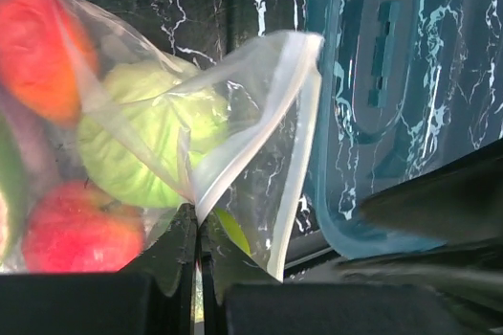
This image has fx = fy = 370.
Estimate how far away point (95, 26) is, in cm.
26.9
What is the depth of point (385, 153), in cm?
42.1
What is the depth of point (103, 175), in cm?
26.7
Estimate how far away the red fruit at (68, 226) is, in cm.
25.3
